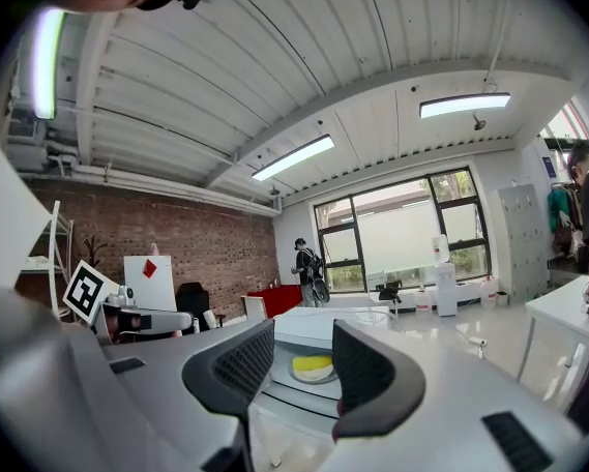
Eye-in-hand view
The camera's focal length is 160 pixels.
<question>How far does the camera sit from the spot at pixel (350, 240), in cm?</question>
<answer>~341.1 centimeters</answer>
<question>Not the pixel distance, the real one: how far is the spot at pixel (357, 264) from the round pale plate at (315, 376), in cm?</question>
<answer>~313.6 centimeters</answer>
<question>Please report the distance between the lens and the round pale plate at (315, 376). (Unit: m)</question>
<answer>~0.442 meters</answer>
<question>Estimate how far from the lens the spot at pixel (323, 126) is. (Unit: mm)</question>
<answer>~1831 millimeters</answer>
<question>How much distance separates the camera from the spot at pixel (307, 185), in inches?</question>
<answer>~140.0 inches</answer>
